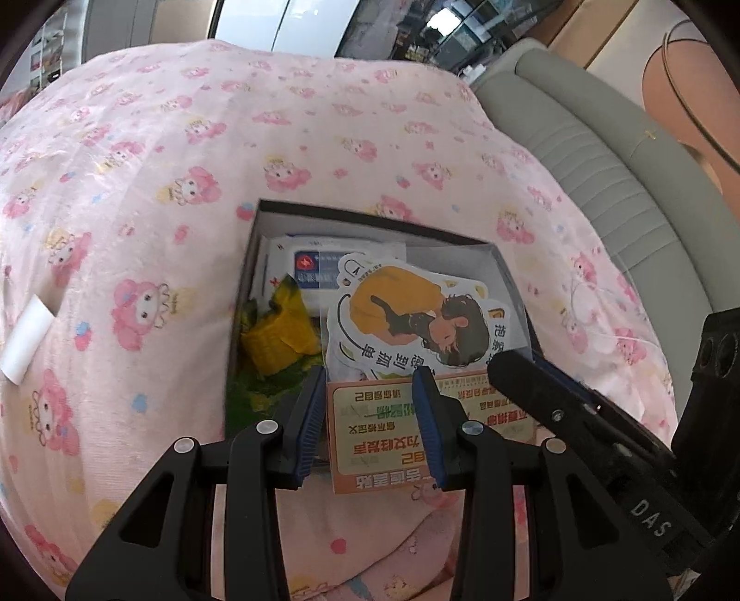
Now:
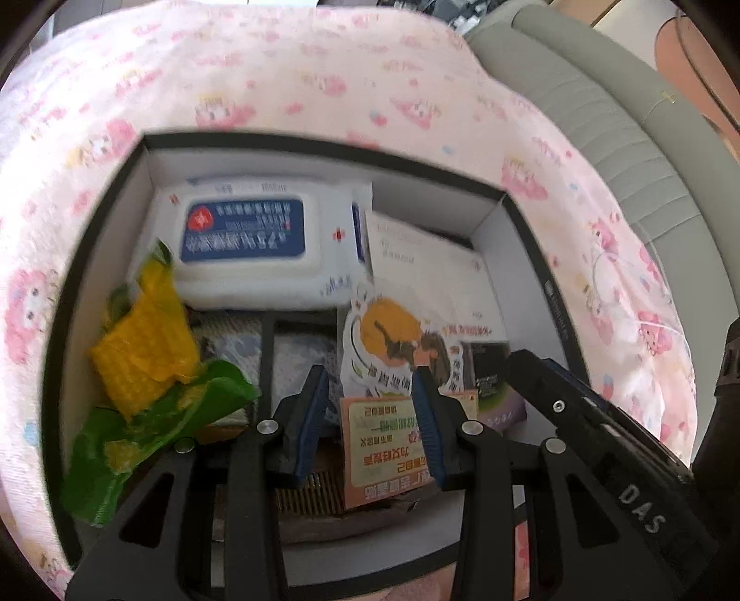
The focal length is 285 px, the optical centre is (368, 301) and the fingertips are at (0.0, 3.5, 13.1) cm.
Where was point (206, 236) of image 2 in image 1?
[309, 273]
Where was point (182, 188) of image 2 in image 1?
[283, 239]
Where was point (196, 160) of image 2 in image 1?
[293, 221]
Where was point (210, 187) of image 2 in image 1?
[305, 240]
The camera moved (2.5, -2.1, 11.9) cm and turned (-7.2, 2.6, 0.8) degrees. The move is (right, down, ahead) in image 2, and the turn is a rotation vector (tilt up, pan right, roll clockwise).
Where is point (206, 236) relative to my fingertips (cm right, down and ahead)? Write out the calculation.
Match in image 1: (309, 273)
Lens distortion: too large to triangulate
Estimated depth ≈ 14.2 cm
Right of the camera ≈ -9.4 cm
Down from the camera ≈ -3.8 cm
From the fingertips = (right, down, depth) - fingertips = (-9.4, -3.8, 14.2) - (0.0, 3.5, 13.1) = (-9.4, -7.3, 1.1) cm
Between the fingers? no
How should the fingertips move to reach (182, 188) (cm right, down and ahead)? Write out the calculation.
Match in image 1: (283, 239)
Lens distortion: too large to triangulate
Estimated depth ≈ 15.2 cm
Right of the camera ≈ -12.7 cm
Down from the camera ≈ -7.7 cm
From the fingertips = (right, down, depth) - fingertips = (-12.7, -7.7, 15.2) - (0.0, 3.5, 13.1) = (-12.7, -11.2, 2.1) cm
Between the fingers? no
